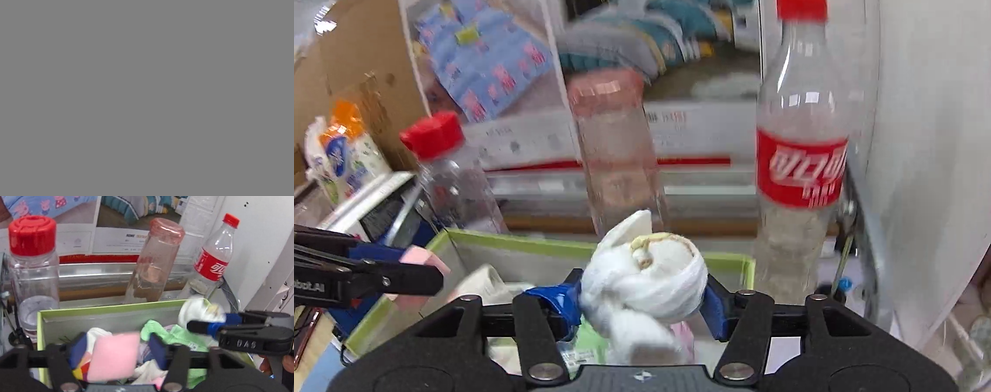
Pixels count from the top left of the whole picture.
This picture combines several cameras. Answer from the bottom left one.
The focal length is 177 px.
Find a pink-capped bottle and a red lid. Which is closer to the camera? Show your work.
Pink-capped bottle: at (157, 260), depth ≈ 25.6 cm
Red lid: at (32, 239), depth ≈ 14.9 cm
Depths: 14.9 < 25.6
Closer to the camera: red lid
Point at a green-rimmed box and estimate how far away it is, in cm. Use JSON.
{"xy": [93, 312], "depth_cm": 22.7}
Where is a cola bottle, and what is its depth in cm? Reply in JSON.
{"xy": [214, 258], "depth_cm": 28.6}
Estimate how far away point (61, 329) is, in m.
0.228
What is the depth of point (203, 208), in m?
0.377
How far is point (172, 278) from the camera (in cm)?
36.4
